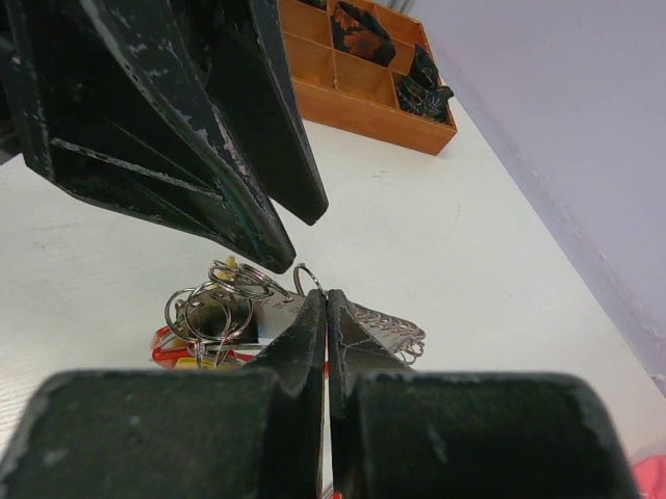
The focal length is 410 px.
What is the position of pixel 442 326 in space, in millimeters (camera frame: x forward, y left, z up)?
(416, -113, -78)

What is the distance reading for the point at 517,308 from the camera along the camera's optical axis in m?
0.474

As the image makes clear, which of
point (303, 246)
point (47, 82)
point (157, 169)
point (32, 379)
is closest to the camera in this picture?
point (47, 82)

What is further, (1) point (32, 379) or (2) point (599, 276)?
(2) point (599, 276)

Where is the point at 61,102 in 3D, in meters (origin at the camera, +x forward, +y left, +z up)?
(0.103, 0.070, 0.038)

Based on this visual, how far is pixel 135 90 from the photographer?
0.344ft

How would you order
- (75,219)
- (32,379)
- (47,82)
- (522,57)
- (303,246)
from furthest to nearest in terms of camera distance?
(522,57)
(303,246)
(75,219)
(32,379)
(47,82)

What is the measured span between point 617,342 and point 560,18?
1.436ft

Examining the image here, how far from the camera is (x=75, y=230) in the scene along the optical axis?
318 millimetres

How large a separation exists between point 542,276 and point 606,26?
1.052 feet

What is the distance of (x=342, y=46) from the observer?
52.4cm

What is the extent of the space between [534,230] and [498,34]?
0.312 metres

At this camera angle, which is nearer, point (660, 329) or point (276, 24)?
point (276, 24)

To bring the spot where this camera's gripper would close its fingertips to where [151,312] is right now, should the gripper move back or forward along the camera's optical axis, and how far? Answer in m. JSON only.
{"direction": "forward", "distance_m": 0.160}

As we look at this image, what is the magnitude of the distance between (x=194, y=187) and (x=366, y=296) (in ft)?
0.955

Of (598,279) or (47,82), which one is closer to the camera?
(47,82)

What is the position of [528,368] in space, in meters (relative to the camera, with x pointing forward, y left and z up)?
(0.433, -0.210, -0.126)

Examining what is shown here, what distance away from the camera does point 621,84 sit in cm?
49.9

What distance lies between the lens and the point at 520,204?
591 millimetres

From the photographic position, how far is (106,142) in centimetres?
11.6

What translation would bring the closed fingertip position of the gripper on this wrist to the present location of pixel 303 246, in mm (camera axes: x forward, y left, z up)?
(248, 27, 21)

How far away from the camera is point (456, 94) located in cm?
69.1

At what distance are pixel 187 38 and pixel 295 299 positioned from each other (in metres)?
0.104

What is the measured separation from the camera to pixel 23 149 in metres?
0.115

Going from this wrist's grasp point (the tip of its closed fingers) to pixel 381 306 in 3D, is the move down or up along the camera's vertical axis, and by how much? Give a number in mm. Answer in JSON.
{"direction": "down", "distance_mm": 37}

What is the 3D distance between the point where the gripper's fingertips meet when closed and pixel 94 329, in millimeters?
222

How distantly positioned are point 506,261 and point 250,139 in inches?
17.54
